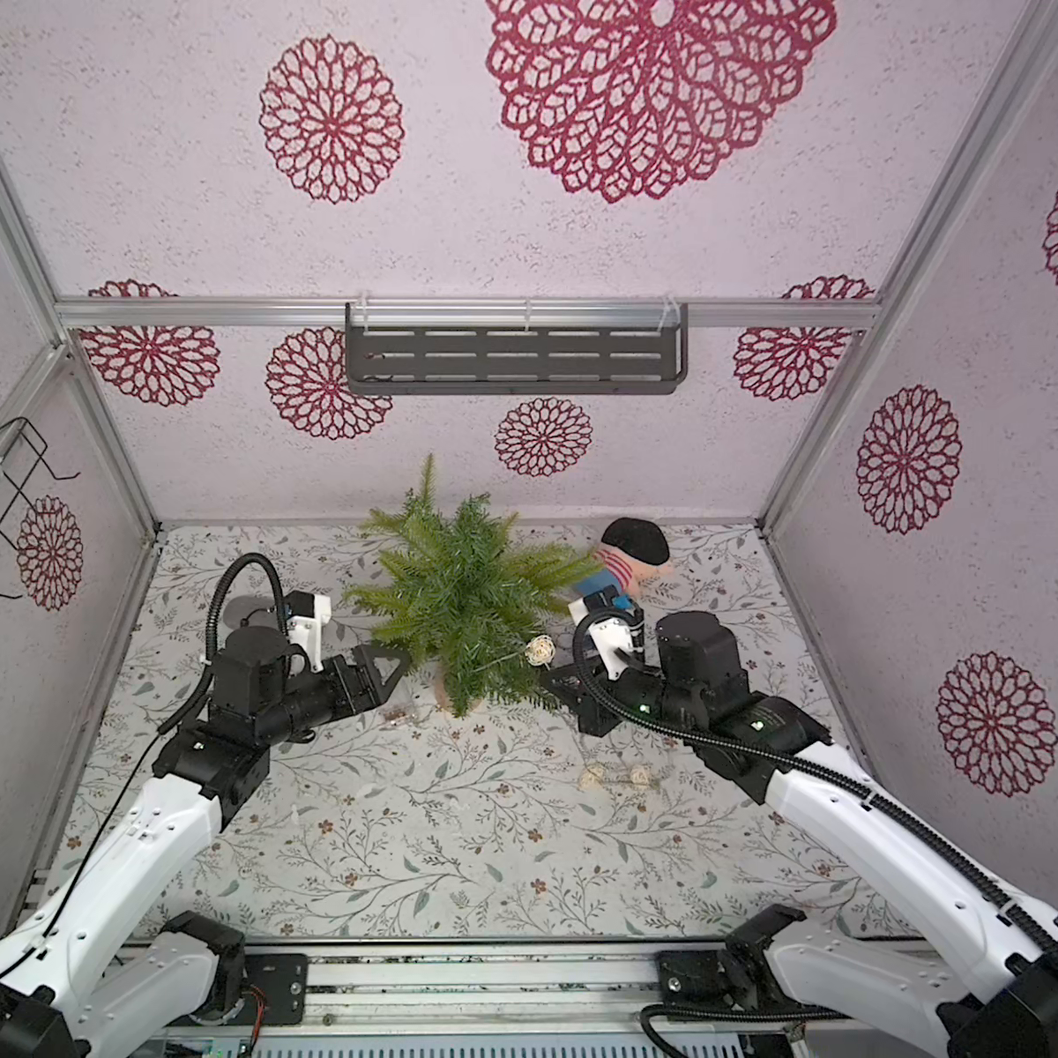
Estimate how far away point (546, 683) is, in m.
0.75
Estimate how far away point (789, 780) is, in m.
0.52
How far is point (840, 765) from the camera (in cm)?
51.8
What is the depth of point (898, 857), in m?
0.46
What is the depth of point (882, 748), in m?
0.99
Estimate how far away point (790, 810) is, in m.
0.53
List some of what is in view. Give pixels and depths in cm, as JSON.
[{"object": "small green christmas tree", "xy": [465, 597], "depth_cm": 76.9}]
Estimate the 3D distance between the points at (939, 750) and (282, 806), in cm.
88.8
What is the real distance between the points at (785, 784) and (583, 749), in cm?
43.6
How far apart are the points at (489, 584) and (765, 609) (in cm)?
62.2
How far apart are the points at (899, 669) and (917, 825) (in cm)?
58.0
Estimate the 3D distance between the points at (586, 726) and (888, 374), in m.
0.77
